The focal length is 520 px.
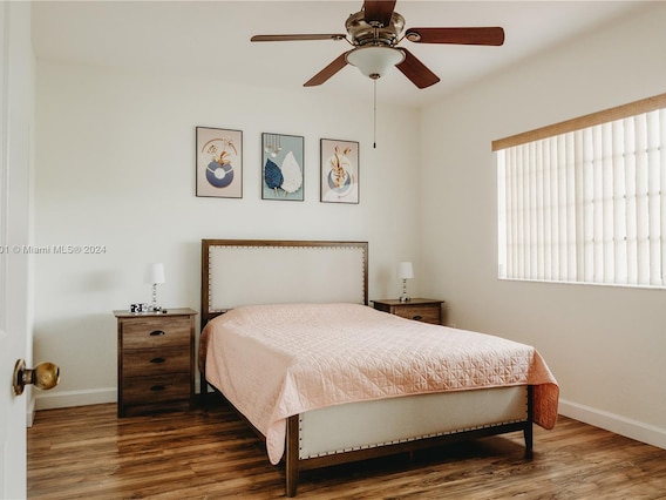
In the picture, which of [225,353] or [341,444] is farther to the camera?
[225,353]

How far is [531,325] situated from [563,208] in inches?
38.0

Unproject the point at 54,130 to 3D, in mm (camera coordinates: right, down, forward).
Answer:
(-2213, -945, 4135)

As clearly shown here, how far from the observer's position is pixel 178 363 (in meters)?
4.00

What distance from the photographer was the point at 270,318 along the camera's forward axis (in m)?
4.19

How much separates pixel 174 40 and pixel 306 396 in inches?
107

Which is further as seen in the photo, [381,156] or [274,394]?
[381,156]

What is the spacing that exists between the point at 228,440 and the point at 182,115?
2.75m

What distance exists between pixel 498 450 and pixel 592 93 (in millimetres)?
2523

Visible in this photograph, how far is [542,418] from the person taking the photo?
10.4ft

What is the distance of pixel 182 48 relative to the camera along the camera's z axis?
153 inches

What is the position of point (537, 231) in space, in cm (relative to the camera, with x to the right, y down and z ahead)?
(166, -15, 425)

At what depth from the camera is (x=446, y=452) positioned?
316 centimetres

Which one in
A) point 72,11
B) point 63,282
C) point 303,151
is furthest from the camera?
point 303,151

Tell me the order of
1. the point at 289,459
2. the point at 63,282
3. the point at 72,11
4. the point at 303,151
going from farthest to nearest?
the point at 303,151 > the point at 63,282 > the point at 72,11 > the point at 289,459

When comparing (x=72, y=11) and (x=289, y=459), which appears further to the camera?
(x=72, y=11)

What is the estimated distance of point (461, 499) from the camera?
8.25ft

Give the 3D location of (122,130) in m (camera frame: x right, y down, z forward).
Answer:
(-1.76, -0.99, 4.34)

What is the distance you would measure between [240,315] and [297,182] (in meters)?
1.45

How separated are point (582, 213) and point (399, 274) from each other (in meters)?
1.80

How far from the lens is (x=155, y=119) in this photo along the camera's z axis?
4446 mm

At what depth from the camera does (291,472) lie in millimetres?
2530

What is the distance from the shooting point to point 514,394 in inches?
124
